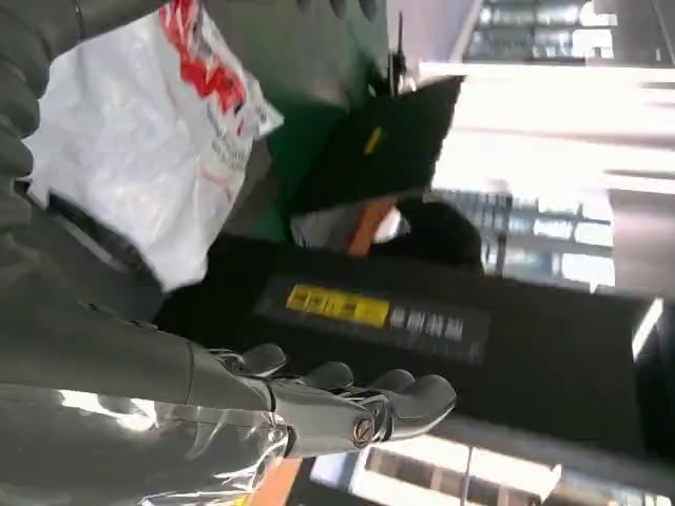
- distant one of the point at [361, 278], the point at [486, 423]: the point at [361, 278]
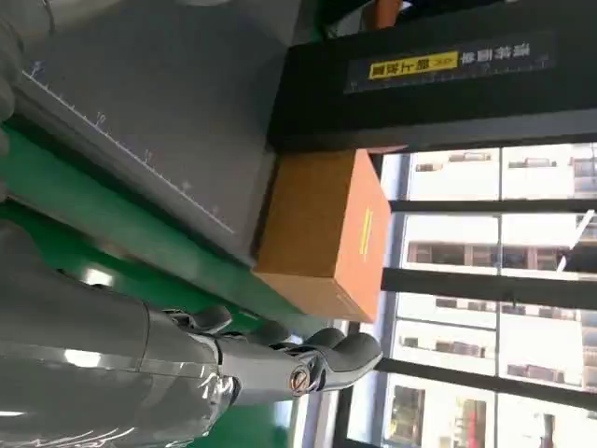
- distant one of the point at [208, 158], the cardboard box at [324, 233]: the cardboard box at [324, 233]
